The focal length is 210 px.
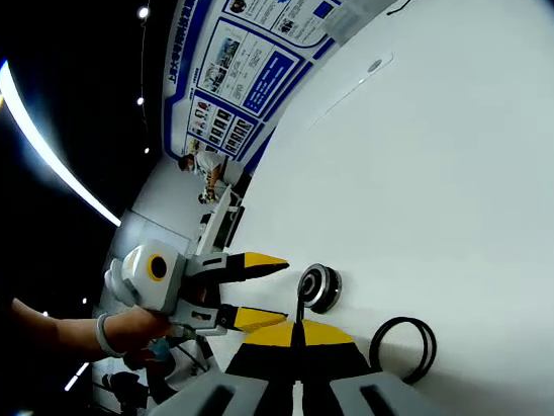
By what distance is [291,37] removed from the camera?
1.615m

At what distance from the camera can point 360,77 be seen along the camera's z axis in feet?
1.173

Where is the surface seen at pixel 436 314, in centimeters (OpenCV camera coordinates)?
(8.8, 5.9, 8.4)

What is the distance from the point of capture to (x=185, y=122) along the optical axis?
320.1 centimetres

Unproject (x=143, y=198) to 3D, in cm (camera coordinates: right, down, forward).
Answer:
(-292.0, -23.7, 400.5)

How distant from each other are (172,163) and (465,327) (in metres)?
5.101

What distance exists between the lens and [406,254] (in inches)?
4.91

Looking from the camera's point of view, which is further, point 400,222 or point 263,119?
point 263,119

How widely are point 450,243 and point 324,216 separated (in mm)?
162

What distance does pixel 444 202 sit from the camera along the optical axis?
11.2 centimetres

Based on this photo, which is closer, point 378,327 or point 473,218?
point 473,218

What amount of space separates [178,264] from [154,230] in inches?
177.00

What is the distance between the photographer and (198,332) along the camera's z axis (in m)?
0.191

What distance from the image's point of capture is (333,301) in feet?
0.539

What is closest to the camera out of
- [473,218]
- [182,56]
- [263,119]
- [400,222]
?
[473,218]

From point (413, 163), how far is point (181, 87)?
327.6 cm

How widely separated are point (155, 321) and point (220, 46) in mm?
2583

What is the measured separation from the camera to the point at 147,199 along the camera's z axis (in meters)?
4.039

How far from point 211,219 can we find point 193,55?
6.889ft

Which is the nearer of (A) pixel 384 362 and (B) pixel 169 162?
(A) pixel 384 362

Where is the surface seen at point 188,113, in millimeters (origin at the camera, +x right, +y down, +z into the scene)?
(-1439, -1508, 2999)

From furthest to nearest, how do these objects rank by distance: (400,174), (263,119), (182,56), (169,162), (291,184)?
(169,162), (263,119), (182,56), (291,184), (400,174)

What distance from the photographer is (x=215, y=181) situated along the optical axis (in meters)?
2.371
